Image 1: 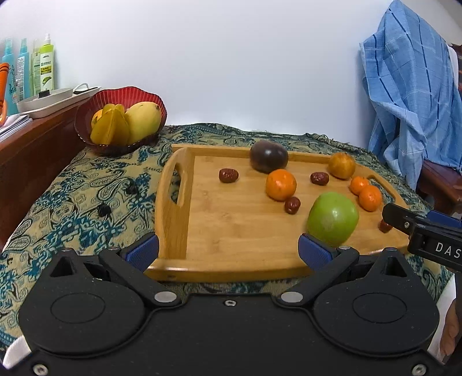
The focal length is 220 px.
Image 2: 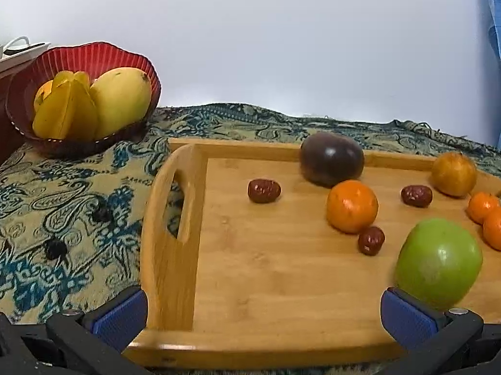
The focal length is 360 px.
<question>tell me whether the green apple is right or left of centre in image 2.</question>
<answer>right</answer>
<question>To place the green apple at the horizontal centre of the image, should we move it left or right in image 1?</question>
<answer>left</answer>
